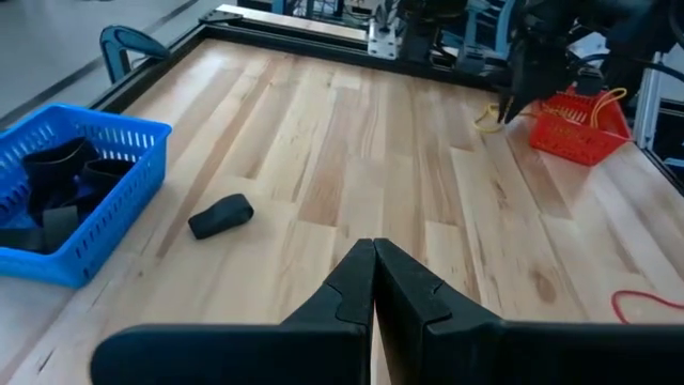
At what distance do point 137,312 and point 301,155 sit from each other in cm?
22.5

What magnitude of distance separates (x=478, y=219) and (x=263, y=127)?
0.896ft

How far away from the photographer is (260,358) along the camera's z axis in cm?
3.6

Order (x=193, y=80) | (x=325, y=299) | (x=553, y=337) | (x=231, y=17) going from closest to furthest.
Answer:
(x=553, y=337), (x=325, y=299), (x=193, y=80), (x=231, y=17)

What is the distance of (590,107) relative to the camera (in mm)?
542

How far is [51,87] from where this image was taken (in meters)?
1.938

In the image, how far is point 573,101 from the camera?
1.797ft

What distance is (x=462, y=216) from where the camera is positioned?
14.44 inches

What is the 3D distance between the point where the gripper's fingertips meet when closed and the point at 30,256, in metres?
0.219

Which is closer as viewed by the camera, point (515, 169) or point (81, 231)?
point (81, 231)

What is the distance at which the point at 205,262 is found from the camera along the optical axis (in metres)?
0.281

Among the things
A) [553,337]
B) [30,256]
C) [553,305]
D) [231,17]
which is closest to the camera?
[553,337]

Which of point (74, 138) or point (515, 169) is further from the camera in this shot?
point (515, 169)

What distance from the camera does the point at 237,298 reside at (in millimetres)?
263

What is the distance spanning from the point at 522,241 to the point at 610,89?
0.436 m

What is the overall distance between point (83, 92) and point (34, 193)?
84.24 inches

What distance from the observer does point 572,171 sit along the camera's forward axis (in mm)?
461

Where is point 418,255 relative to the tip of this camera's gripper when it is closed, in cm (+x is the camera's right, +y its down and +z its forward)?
(5.9, 3.6, 21.1)

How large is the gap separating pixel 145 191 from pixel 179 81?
0.239 metres

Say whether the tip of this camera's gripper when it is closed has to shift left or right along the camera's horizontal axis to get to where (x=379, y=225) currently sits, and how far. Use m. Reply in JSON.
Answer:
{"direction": "right", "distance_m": 0.025}

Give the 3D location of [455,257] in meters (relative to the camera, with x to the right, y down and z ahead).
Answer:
(0.105, 0.058, 0.325)

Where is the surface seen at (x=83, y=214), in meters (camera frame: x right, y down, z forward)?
(-0.213, 0.015, 0.280)

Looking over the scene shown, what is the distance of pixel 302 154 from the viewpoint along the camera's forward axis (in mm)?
402

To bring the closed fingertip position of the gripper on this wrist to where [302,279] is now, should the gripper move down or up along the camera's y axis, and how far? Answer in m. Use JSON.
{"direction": "down", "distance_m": 0.050}

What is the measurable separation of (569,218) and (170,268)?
1.348 feet

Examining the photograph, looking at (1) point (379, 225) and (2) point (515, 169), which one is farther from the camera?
(2) point (515, 169)

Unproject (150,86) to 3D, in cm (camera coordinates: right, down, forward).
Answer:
(-25.7, -14.5, 45.6)
